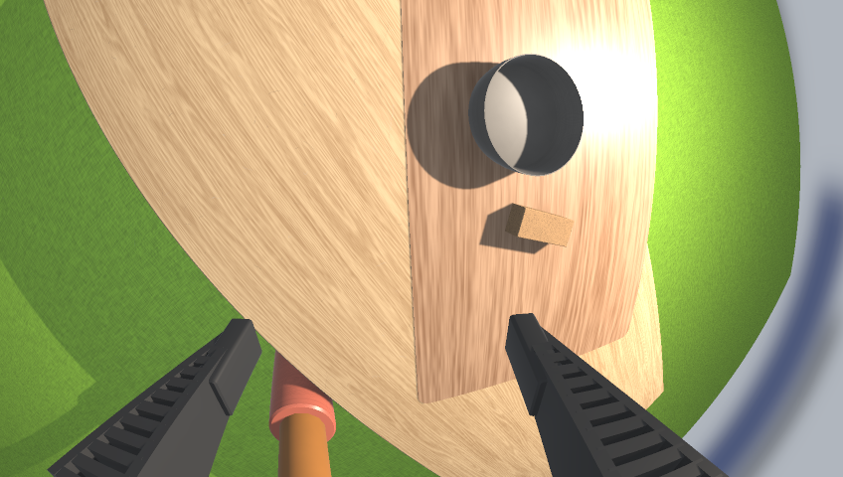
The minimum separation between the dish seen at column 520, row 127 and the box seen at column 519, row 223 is 3.8cm.
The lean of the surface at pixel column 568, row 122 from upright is 6°.
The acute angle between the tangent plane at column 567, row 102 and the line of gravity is 6°.
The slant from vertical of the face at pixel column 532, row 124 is 90°.
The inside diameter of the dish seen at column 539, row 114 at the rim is 12.9cm.
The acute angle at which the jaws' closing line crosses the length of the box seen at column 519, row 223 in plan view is 16°.
